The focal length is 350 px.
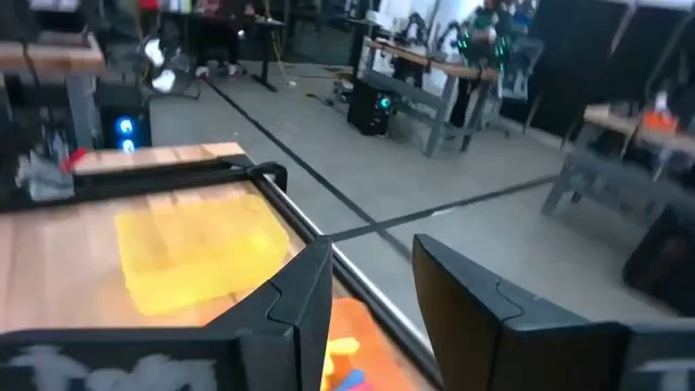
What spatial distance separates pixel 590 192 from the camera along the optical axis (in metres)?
2.66

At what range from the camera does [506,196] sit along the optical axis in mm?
2921

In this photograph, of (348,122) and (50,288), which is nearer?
(50,288)

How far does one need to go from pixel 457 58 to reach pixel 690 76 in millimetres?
1757

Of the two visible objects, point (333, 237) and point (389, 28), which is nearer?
point (333, 237)

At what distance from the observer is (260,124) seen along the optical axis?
343.3 cm

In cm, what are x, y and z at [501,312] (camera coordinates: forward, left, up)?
(6.4, -2.8, -2.2)

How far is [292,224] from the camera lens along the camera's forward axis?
23.07 inches

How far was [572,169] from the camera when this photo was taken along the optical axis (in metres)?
2.62

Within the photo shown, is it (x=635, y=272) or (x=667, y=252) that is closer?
(x=667, y=252)

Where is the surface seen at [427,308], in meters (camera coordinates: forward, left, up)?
(0.100, -0.023, -0.033)

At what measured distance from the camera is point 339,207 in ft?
7.57

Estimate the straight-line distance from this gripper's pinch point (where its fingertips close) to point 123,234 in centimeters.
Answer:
42.0

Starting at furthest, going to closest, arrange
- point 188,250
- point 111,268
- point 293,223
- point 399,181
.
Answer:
point 399,181
point 293,223
point 188,250
point 111,268

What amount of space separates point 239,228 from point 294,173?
213.1 cm

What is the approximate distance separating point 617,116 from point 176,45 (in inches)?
159.64

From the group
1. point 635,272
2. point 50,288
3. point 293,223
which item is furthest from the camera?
point 635,272

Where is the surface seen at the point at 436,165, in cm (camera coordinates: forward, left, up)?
(325.5, -83.3, 24.9)

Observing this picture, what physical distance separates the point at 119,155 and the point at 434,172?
8.956 feet

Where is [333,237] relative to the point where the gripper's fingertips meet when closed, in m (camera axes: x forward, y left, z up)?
(1.903, 0.078, -0.235)

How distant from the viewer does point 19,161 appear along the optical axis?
48.9cm

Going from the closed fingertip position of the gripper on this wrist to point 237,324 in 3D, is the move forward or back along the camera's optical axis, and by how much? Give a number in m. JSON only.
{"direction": "back", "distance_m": 0.050}

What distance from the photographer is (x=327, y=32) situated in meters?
4.87

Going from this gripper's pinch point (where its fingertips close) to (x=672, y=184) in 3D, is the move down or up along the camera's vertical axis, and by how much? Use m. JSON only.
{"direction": "up", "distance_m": 0.070}

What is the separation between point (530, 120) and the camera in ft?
15.22

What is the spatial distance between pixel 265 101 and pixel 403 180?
2081 mm

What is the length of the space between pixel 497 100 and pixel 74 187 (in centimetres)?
480.7
